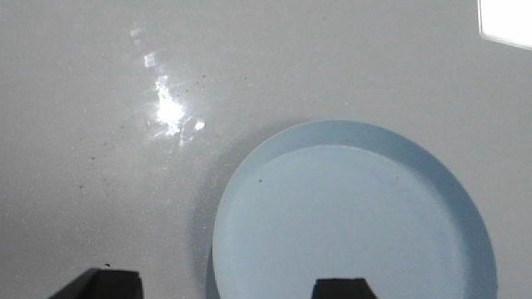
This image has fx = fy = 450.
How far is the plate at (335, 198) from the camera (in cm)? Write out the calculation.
Real size ~ 19.0 cm
Opposite edges: (217, 282), (486, 230)
Apparent size = sqrt((486 - 217)**2 + (282 - 230)**2) = 274 px
Distance from the camera = focal length * real size / apparent size = 450 * 19.0 / 274 = 31.2 cm
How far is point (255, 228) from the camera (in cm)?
29.7
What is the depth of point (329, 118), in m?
0.333
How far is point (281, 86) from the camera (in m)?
0.335
